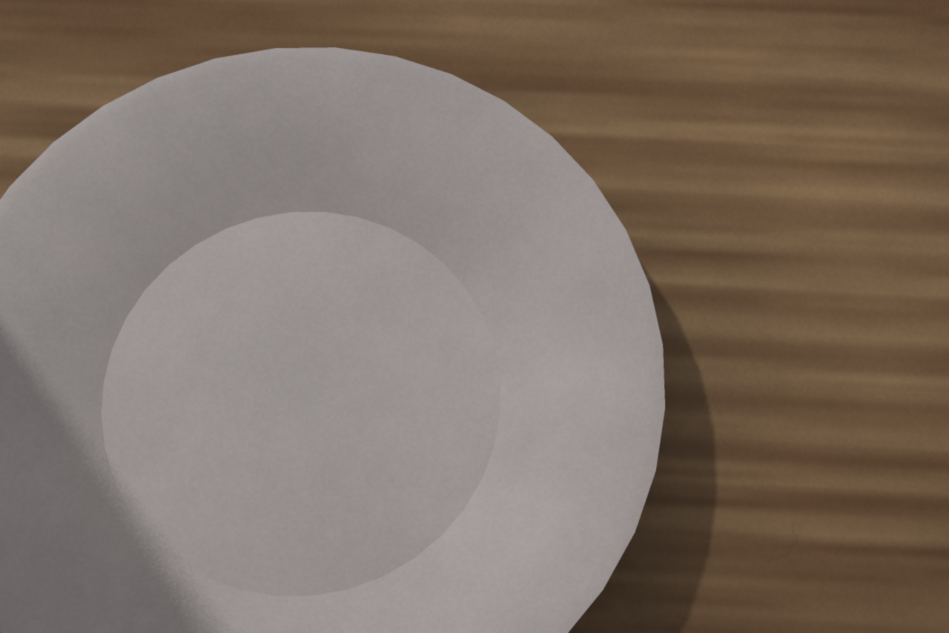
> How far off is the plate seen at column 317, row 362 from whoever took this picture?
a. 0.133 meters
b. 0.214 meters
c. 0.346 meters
c.
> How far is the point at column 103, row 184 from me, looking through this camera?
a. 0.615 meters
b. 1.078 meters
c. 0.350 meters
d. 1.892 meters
c.
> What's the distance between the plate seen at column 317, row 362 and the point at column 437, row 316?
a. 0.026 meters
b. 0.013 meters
a.
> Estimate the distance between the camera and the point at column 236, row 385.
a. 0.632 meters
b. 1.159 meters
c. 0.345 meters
c.
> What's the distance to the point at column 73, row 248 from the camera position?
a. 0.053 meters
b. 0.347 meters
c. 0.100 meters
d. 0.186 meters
b.
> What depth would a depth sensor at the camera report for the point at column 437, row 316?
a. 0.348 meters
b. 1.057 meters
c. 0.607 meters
a.
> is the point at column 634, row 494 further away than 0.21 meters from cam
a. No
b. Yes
b.
